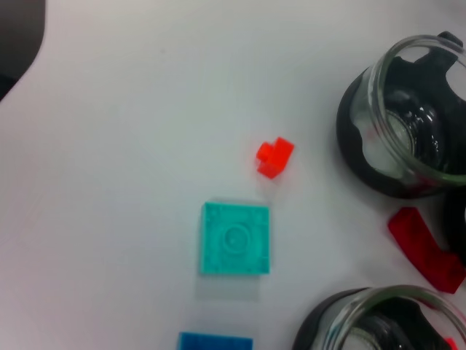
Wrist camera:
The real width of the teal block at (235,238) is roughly 3 cm.
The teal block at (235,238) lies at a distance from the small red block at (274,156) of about 4 cm.
